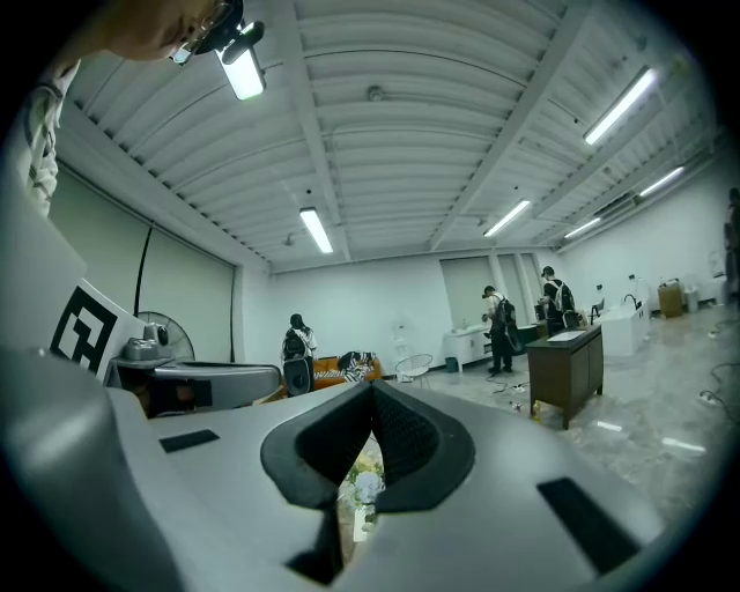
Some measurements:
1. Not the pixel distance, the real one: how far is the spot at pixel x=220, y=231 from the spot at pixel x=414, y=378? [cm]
423.4 cm
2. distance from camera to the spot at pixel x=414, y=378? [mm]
3176 mm
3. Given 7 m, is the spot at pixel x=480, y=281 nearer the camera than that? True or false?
true
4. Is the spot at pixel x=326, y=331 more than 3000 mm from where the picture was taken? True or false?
true
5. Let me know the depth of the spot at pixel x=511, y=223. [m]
3.041 m
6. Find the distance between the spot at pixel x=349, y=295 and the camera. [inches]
145.0 in
